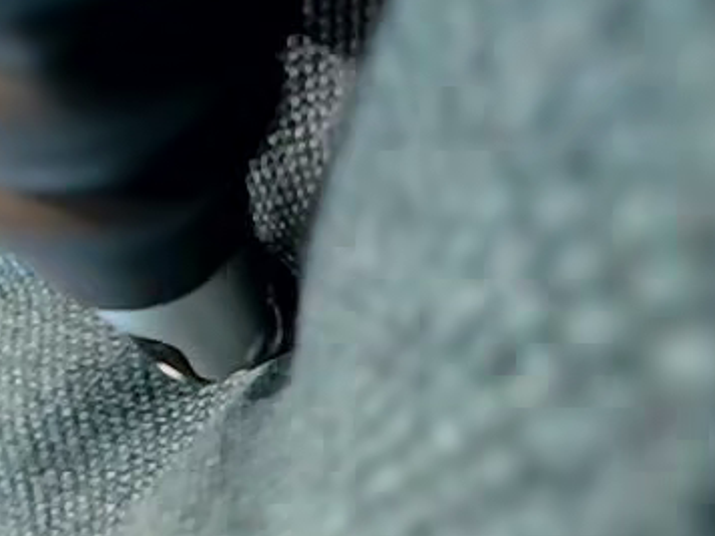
(1) How far into the scene is pixel (665, 296), counting from the camera?
A. 0.13 m
B. 0.05 m
C. 0.22 m
D. 0.08 m
Solution: B. 0.05 m
(2) How far is pixel (394, 456) from where the picture was taken?
A. 0.07 m
B. 0.26 m
C. 0.14 m
Solution: A. 0.07 m
(3) Of pixel (677, 73) and pixel (254, 340), which sits deeper in the scene?
A. pixel (254, 340)
B. pixel (677, 73)
Solution: A. pixel (254, 340)
(4) What's the camera's distance to pixel (342, 380)?
A. 0.18 m
B. 0.09 m
Solution: B. 0.09 m
(5) What's the distance from my viewpoint to pixel (555, 213)?
A. 0.03 m
B. 0.06 m
Solution: B. 0.06 m
(6) How far off is pixel (350, 259) from whoever took this picture?
A. 0.12 m
B. 0.06 m
C. 0.09 m
Solution: C. 0.09 m
(7) How far is pixel (254, 340) located from pixel (665, 296)?
A. 0.02 m
B. 0.01 m
C. 0.03 m
D. 0.07 m
Solution: D. 0.07 m
